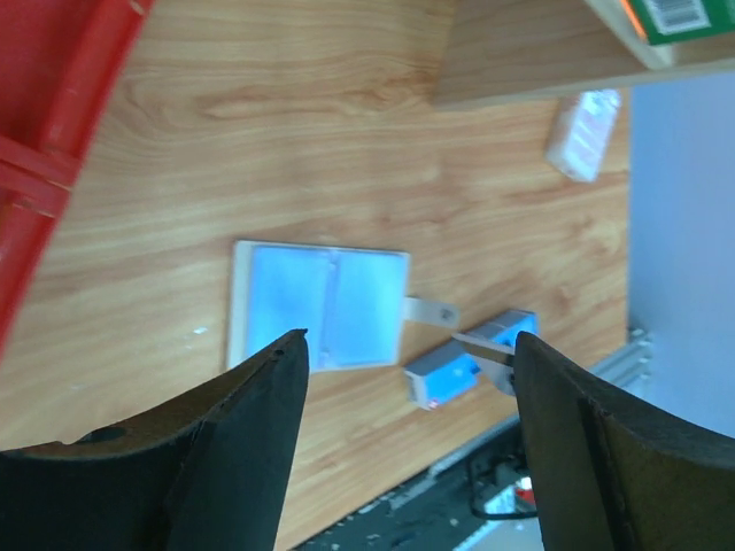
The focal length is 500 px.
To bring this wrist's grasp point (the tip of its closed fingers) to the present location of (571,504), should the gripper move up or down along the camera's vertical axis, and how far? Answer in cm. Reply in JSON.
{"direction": "down", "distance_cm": 2.5}

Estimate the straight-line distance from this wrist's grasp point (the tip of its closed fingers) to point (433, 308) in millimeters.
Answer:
311

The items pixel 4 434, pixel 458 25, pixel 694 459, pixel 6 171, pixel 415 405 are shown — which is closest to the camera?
pixel 694 459

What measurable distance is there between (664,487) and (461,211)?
44.0 cm

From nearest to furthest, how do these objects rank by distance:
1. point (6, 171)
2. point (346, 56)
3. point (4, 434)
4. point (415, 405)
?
point (6, 171) → point (4, 434) → point (346, 56) → point (415, 405)

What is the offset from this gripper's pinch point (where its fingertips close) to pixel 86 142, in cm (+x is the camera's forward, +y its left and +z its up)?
(13.0, 16.2, 9.0)

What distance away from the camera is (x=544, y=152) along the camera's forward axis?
1.780 feet

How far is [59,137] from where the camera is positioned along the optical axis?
0.26 metres

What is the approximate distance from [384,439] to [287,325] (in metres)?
0.16

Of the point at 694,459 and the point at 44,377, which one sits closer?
the point at 694,459

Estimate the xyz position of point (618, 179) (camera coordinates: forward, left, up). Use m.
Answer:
(0.637, -0.337, 0.129)

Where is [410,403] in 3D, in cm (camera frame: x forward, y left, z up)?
(48.2, -4.3, -12.5)

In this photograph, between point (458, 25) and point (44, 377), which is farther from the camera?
point (458, 25)

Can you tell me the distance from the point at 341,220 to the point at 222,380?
314 millimetres

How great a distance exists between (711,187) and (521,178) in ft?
0.98

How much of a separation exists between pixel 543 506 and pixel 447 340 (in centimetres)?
38.9

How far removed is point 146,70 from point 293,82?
3.88 inches

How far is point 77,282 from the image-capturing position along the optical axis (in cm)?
31.5

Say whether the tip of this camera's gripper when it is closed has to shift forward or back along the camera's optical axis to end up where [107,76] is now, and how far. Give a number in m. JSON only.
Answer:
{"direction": "forward", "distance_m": 0.130}

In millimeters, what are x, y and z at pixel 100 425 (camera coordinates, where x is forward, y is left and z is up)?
(334, 171, -97)

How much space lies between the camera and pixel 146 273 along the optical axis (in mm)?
336

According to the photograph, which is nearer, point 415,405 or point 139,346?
point 139,346

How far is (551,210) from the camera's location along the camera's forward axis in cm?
56.4

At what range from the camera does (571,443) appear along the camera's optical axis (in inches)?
3.63

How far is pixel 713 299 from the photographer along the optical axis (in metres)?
0.65

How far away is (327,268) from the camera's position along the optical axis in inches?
15.89

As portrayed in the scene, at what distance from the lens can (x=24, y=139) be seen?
0.899 ft
